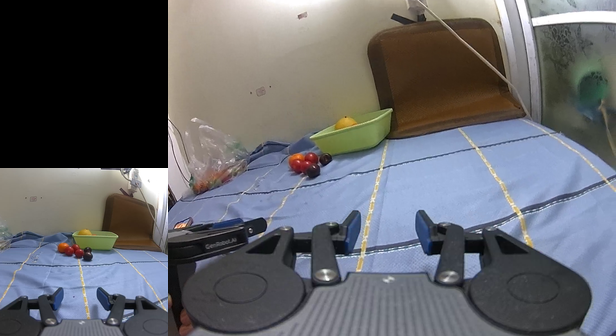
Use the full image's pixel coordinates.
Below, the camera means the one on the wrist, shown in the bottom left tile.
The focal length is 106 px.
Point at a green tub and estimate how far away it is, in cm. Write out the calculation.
Pixel: (96, 243)
Edge pixels: (72, 237), (114, 242)
Apparent size = √((114 - 72)² + (242 - 237)²) = 42 px
True size ≈ 15.5 cm
Depth = focal length · true size / apparent size = 106 · 15.5 / 42 = 39.1 cm
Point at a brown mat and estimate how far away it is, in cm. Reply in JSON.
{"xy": [130, 222], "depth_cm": 49.6}
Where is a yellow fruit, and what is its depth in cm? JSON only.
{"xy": [85, 232], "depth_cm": 44.6}
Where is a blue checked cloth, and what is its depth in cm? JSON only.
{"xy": [64, 278], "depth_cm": 21.7}
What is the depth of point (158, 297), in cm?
17.2
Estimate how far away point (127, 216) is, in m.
0.479
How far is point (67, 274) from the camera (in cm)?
23.1
